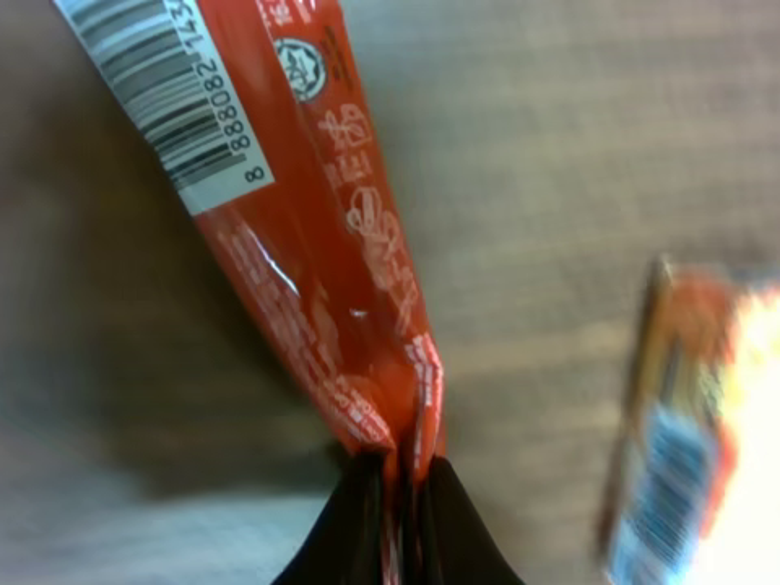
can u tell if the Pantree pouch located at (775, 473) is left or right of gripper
right
